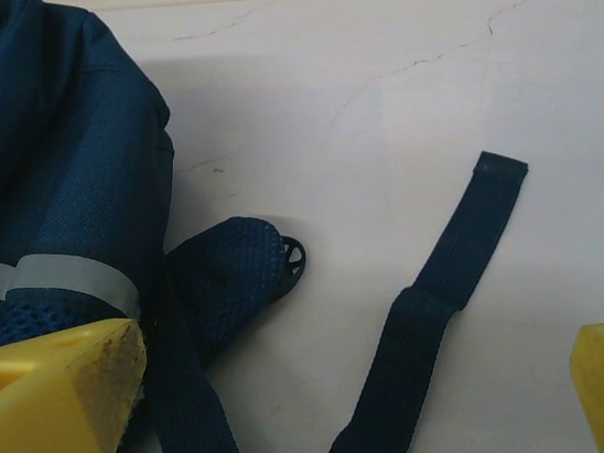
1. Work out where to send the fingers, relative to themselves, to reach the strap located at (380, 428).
0.009m to the right / 0.070m down / 0.028m forward
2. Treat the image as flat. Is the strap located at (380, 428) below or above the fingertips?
below
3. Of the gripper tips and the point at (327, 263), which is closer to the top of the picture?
the point at (327, 263)
